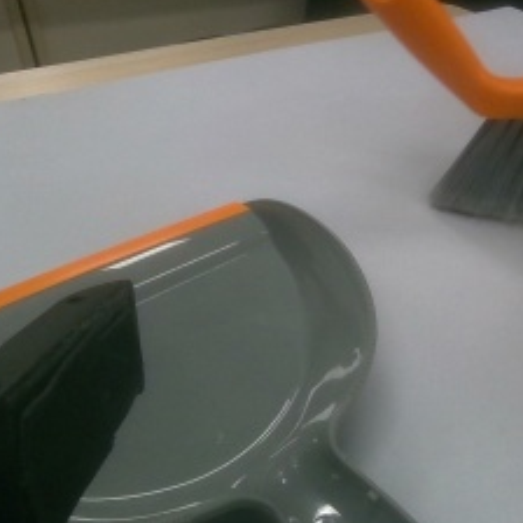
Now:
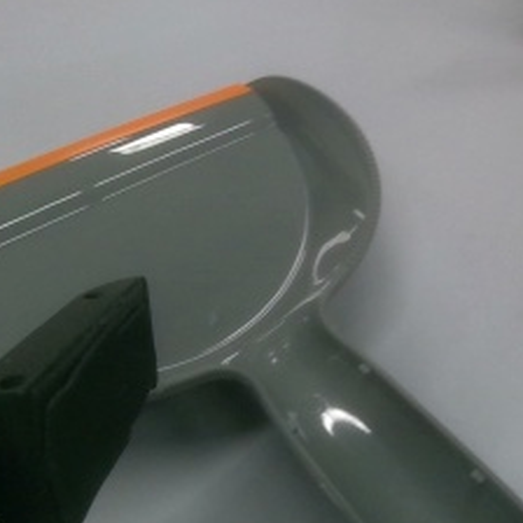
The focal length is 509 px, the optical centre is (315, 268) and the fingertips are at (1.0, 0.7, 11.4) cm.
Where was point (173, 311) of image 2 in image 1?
[181, 428]
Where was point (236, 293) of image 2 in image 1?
[241, 410]
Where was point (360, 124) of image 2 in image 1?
[348, 245]
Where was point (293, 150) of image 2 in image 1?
[289, 269]
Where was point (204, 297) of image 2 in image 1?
[210, 414]
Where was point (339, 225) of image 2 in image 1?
[337, 358]
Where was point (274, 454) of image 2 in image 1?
out of view
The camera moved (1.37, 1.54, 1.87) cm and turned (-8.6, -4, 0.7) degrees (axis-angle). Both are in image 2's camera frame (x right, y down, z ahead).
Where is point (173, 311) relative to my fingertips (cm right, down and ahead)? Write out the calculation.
In image 1: (181, 428)
Lens distortion: small
With the camera's turn undone = (181, 428) rotated by (8.6, 4, -0.7) degrees = (224, 347)
Shift in x = 224 - 173 = 51 px
Pixels from centre = 224 - 315 = -91 px
Depth = (focal length * move right - pixels from centre * move ahead) / shift = (509 * 1.37 - (-91) * 1.87) / 51 = (697.33 - (-170.17)) / 51 = 867.5 / 51 = 17.0 cm
Right of the camera = (x - centre x) * depth / focal length = (173 - 315) * 17.0 / 509 = -4.7 cm
Down from the camera = (y - centre y) * depth / focal length = (311 - 268) * 17.0 / 509 = 1.4 cm
From the fingertips = (right, down, depth) - fingertips = (-4.7, 1.4, 17.0) - (1.0, 0.7, 11.4) = (-5.7, 0.7, 5.6) cm
If I closed now, would that point be between the fingertips? no
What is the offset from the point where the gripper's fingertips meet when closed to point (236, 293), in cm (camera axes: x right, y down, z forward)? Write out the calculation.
In image 1: (241, 410)
Lens distortion: small
With the camera's turn undone = (241, 410) rotated by (8.6, 4, -0.7) degrees = (280, 330)
Shift in x = 280 - 236 = 44 px
Pixels from centre = 280 - 315 = -35 px
Depth = (focal length * move right - pixels from centre * move ahead) / shift = (509 * 1.37 - (-35) * 1.87) / 44 = (697.33 - (-65.45)) / 44 = 762.78 / 44 = 17.3 cm
Right of the camera = (x - centre x) * depth / focal length = (236 - 315) * 17.3 / 509 = -2.7 cm
Down from the camera = (y - centre y) * depth / focal length = (293 - 268) * 17.3 / 509 = 0.8 cm
From the fingertips = (right, down, depth) - fingertips = (-2.7, 0.8, 17.3) - (1.0, 0.7, 11.4) = (-3.7, 0.1, 5.9) cm
If I closed now, would that point be between the fingertips? no
